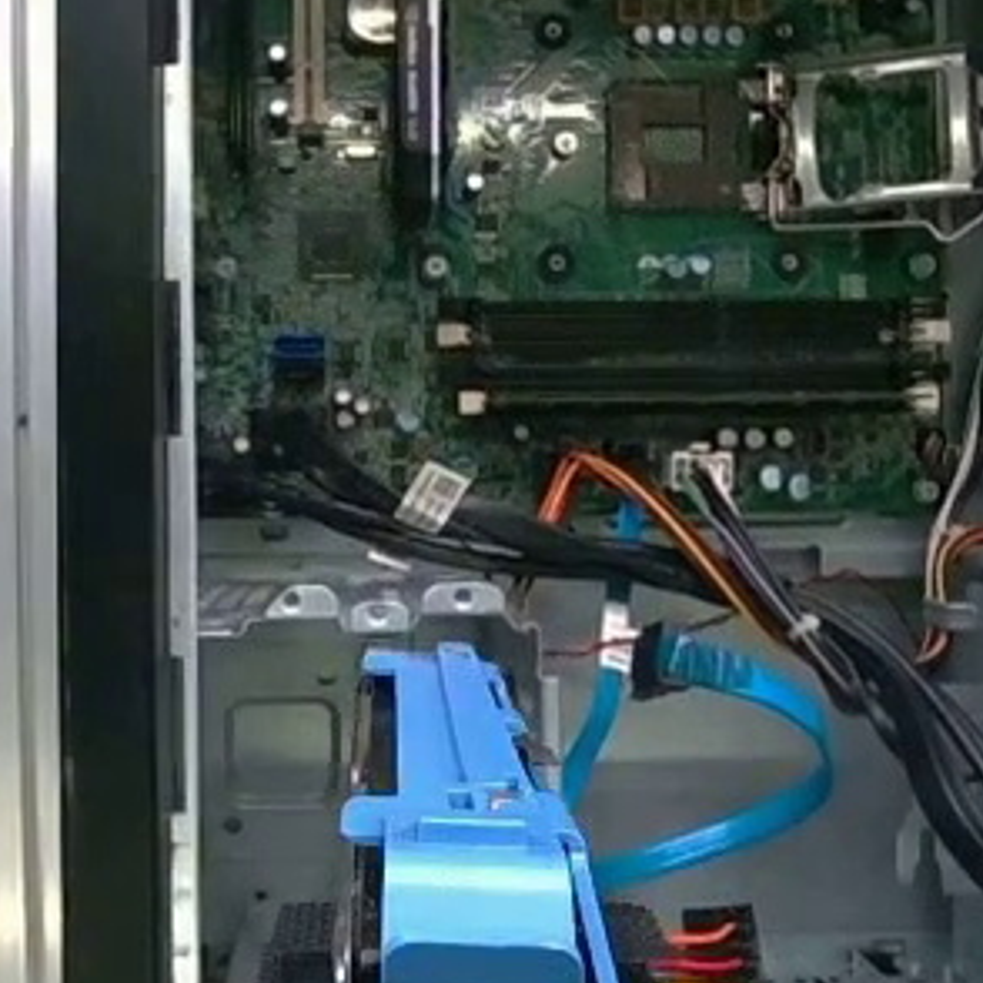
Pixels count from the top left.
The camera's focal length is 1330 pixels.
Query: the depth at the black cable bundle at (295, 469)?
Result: 15.2 inches
